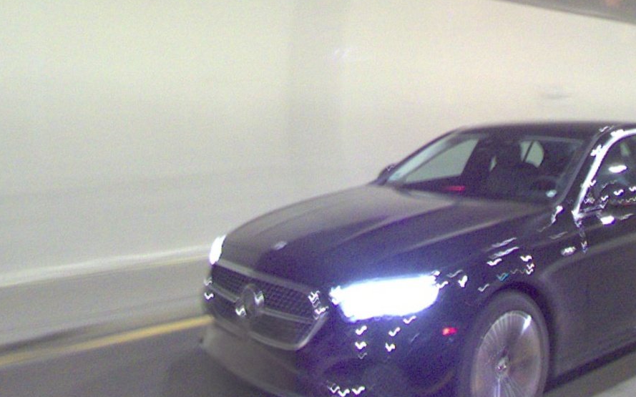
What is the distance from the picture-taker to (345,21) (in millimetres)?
8279

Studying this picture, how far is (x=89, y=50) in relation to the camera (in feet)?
21.5

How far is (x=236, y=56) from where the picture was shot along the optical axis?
7.51m

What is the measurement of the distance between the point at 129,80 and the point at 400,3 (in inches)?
145

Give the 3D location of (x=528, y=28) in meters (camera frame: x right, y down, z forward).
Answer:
(3.17, -2.47, 10.42)

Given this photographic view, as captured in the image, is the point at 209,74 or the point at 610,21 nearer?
the point at 209,74

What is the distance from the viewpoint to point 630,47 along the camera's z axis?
40.8 ft

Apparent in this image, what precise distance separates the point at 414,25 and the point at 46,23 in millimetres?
4623

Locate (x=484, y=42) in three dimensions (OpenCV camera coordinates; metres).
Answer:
(2.39, -2.15, 9.95)

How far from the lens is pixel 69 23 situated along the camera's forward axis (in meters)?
6.37

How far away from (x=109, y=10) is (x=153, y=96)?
2.97ft

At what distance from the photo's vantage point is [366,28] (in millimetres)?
8527

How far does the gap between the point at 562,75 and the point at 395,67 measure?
3.80m

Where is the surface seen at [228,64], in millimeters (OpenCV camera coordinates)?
(-956, -1371, 7470)

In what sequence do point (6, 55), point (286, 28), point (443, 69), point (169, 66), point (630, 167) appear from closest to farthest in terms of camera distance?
point (630, 167), point (6, 55), point (169, 66), point (286, 28), point (443, 69)

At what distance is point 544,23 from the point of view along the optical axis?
419 inches

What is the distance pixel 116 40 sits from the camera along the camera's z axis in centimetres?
668

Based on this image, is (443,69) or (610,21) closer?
(443,69)

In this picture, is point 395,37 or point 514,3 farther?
point 514,3

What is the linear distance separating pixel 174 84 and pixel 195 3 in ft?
2.70

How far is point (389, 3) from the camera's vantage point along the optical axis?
8.63 meters

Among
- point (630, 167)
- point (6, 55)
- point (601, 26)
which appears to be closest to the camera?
point (630, 167)

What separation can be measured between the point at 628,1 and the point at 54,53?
9.61 m
